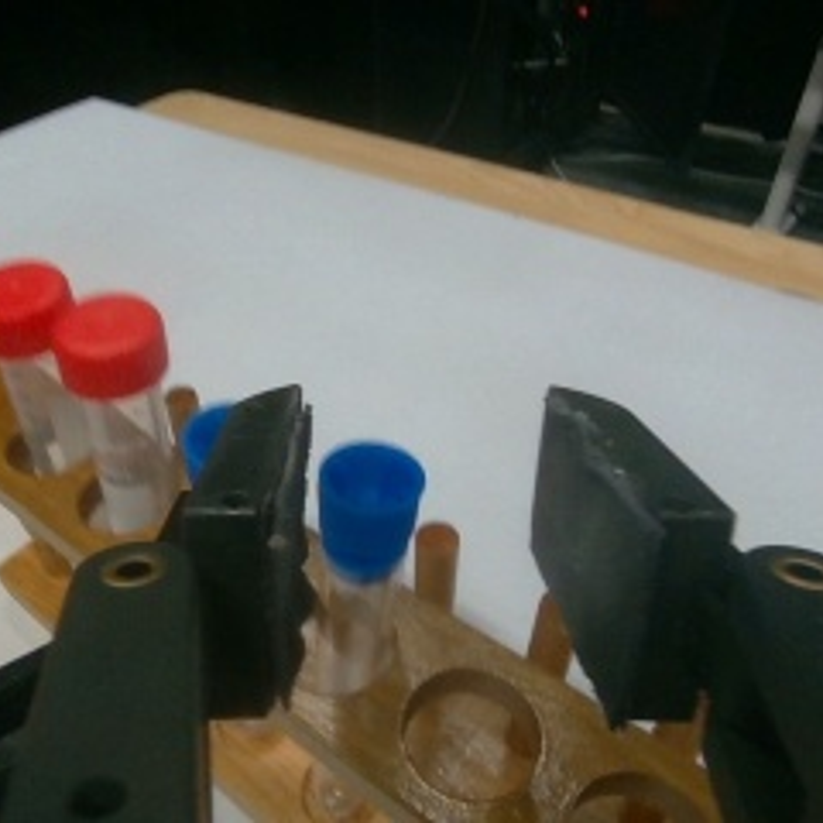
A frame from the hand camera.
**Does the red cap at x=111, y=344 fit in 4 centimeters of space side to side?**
yes

